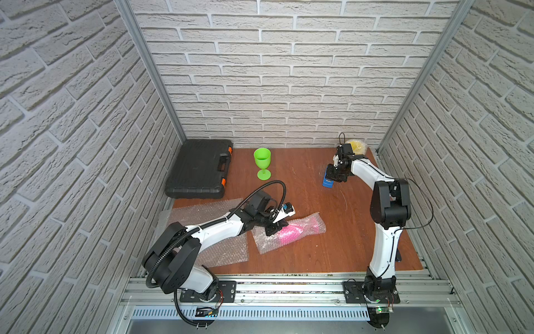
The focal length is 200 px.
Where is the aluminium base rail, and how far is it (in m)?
(319, 299), 0.747 m
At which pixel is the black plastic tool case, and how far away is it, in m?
(199, 168), 1.033 m
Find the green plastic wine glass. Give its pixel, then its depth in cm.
(262, 155), 100.9 cm
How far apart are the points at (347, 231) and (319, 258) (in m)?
0.18
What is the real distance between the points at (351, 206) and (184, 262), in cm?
80.1
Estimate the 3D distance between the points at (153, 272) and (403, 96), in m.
1.20
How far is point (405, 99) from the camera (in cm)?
100.2
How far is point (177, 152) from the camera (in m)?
1.13
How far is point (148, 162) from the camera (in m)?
0.88
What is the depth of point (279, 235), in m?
0.81
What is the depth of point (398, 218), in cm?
57.9
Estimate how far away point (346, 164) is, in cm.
78.4
